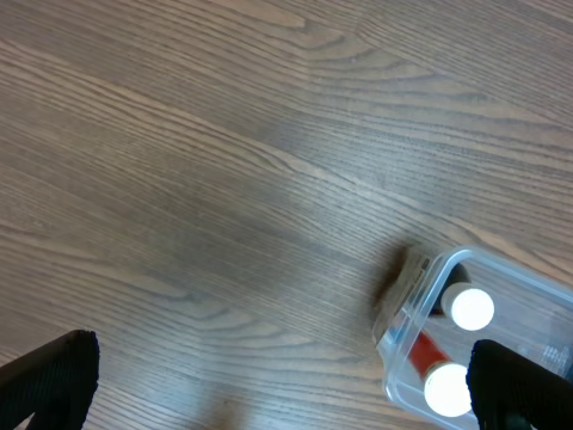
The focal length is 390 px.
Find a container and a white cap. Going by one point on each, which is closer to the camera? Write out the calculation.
Container: at (549, 324), depth ~ 38.5 cm
White cap: at (467, 305), depth ~ 26.4 cm
Comparison: 26.4 < 38.5
Closer: white cap
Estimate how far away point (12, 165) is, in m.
0.37
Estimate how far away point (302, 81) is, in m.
0.36
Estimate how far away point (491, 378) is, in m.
0.09
